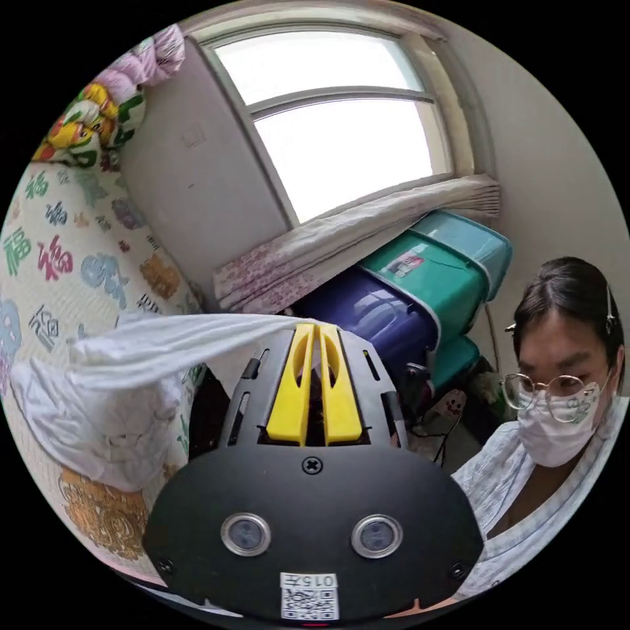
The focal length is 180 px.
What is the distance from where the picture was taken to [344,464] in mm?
46

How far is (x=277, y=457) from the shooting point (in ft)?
0.16

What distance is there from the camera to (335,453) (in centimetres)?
4.9

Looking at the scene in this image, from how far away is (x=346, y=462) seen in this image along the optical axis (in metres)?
0.05
